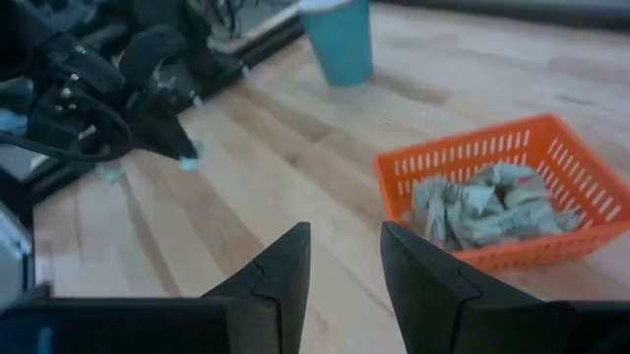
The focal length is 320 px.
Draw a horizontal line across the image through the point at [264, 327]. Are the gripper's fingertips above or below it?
In the image, the gripper's fingertips are above the point at [264, 327].

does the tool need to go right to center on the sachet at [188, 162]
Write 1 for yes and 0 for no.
0

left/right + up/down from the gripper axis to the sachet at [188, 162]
Shift 0.15 meters left and 0.05 meters down.

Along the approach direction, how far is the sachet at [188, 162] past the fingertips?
Roughly 0.24 meters ahead of the tips.

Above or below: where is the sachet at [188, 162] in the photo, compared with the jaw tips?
The sachet at [188, 162] appears above the jaw tips in the photo.

